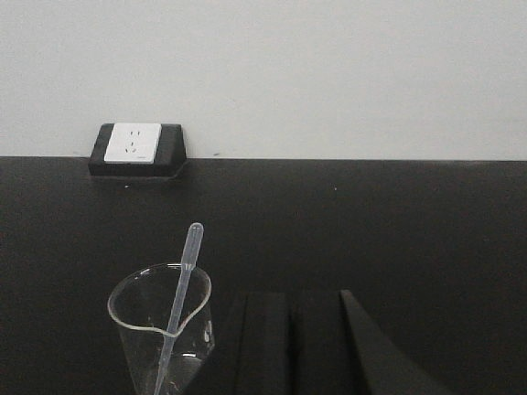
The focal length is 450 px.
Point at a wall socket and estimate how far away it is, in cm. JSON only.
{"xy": [133, 144], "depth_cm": 80.2}
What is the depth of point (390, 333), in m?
0.445
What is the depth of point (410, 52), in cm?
74.8
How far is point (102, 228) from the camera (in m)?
0.638
